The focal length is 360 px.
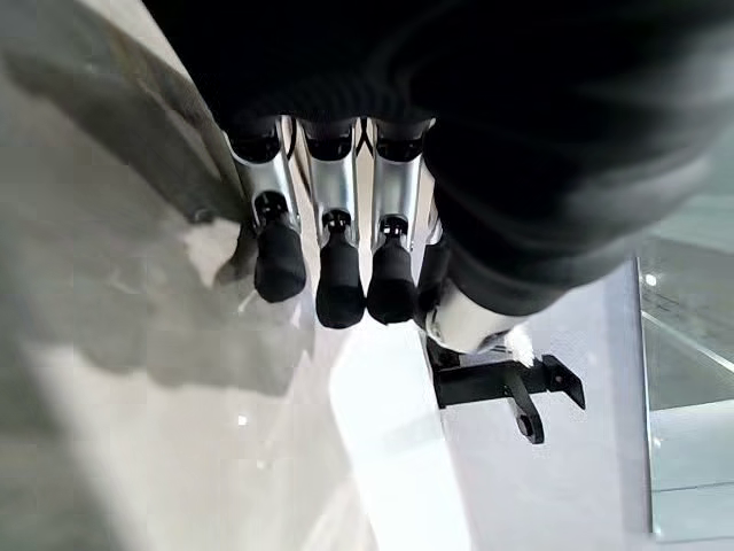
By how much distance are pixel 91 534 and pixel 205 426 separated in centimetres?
3.1

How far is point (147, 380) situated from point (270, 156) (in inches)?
2.57

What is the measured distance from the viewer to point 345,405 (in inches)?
7.32

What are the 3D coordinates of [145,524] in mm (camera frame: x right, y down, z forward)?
(-47, 47, 75)

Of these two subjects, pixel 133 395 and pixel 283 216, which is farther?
pixel 283 216

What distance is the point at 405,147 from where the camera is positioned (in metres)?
0.104

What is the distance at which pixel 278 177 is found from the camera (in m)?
0.110

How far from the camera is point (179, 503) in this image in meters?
0.083

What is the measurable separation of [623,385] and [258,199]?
2.052ft

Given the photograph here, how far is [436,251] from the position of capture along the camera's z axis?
4.35 inches

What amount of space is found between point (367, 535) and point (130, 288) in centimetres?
16.6

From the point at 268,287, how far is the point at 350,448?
0.361 ft

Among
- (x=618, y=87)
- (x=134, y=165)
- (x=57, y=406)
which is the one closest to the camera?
(x=618, y=87)

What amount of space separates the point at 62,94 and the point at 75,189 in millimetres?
19

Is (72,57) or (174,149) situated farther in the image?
(174,149)

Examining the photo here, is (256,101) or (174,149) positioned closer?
(256,101)

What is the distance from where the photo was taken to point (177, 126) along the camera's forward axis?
99 mm

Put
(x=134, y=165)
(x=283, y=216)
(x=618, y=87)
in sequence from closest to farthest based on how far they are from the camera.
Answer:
(x=618, y=87) → (x=134, y=165) → (x=283, y=216)

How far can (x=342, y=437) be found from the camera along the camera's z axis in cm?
17.4

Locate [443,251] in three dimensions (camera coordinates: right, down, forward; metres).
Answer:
(0.021, -0.013, 0.105)

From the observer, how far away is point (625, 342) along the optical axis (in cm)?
53.0

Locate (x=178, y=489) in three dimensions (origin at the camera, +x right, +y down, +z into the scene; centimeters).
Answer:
(-4.5, 4.5, 8.4)

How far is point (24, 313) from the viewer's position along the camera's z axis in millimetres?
57
